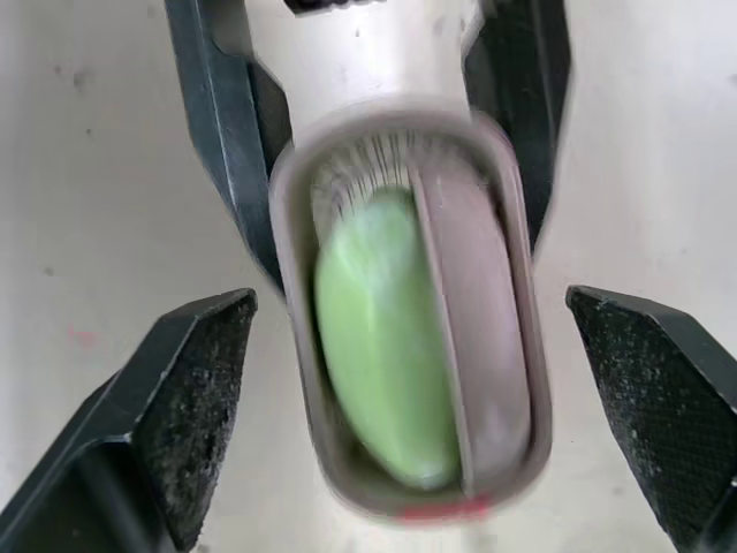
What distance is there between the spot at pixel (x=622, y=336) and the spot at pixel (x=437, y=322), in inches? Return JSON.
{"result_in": 1.5}
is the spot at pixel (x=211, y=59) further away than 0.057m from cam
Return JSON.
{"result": true}
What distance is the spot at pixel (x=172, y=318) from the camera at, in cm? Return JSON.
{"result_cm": 7.5}
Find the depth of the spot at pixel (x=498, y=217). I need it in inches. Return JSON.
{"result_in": 2.9}
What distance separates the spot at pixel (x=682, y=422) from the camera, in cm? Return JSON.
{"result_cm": 6.6}
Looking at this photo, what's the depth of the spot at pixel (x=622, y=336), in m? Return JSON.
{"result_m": 0.081}
